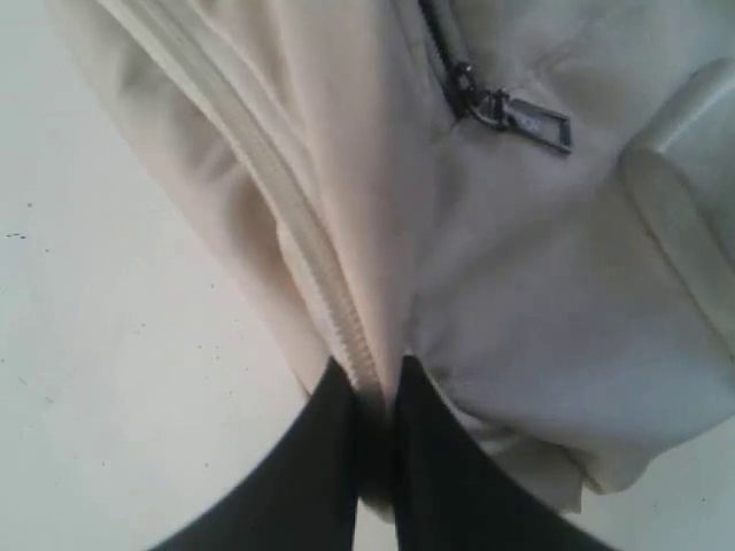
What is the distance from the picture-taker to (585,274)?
19.9cm

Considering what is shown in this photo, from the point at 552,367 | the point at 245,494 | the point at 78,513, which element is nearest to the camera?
the point at 245,494

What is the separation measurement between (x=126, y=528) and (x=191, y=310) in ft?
0.314

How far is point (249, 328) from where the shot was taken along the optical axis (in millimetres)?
261

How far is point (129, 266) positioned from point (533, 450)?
0.194 m

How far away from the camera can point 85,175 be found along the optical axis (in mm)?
278

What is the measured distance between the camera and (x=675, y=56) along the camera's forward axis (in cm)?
19.9

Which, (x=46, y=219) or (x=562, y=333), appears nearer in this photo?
(x=562, y=333)

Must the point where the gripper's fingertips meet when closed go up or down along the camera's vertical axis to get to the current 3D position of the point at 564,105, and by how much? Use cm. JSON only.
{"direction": "up", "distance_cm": 8.3}

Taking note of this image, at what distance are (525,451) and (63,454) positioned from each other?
0.197 metres

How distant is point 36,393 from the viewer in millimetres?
257

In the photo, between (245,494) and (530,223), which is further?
(530,223)

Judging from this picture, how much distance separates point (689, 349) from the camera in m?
0.199

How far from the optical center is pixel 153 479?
24.9 cm

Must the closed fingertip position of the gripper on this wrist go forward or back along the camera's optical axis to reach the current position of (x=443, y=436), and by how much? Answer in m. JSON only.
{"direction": "back", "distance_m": 0.035}

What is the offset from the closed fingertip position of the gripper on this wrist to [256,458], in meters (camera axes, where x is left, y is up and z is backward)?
(0.050, -0.060, -0.130)

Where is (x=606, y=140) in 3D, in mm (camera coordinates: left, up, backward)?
(-86, 39, -202)

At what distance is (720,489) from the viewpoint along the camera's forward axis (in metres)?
0.242

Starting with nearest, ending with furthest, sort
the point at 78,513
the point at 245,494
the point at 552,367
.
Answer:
the point at 245,494
the point at 552,367
the point at 78,513

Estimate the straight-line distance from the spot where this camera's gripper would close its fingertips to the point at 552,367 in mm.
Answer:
95

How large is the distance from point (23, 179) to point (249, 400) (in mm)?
154

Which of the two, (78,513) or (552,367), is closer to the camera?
(552,367)

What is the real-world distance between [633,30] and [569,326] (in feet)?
0.347

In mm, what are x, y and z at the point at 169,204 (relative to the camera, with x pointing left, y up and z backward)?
(95, 22, -274)

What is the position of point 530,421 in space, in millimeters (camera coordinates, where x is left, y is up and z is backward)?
(-55, -58, -191)

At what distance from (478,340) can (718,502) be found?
0.146 meters

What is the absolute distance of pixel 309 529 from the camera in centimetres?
6.2
